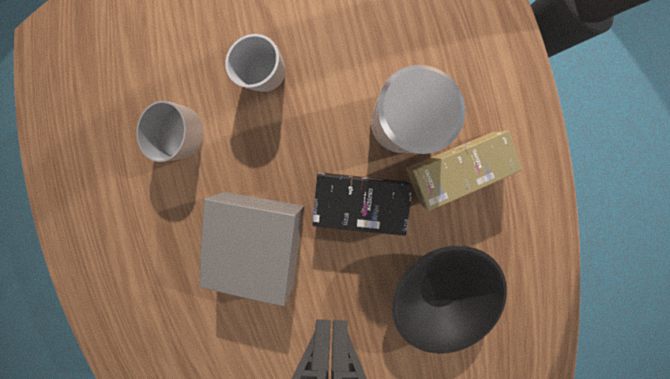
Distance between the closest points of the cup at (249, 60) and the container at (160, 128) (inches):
2.5
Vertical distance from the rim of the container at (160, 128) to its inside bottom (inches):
1.7
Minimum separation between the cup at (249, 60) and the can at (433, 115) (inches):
3.9
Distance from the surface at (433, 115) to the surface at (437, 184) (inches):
3.8
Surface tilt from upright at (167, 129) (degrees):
90
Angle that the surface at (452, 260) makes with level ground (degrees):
44
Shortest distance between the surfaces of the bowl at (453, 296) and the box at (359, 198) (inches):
1.0
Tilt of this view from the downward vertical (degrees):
7
